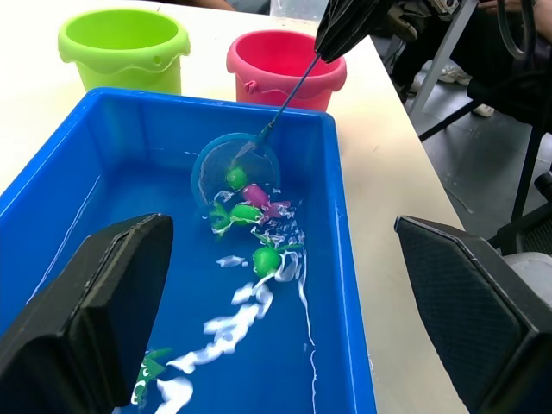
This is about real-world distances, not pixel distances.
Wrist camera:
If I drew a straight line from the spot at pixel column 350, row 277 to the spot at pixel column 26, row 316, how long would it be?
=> 136 millimetres.
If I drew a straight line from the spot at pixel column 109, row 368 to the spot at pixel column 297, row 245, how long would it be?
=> 187 millimetres.
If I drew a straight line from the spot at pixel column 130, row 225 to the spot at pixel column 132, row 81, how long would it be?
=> 249 millimetres.
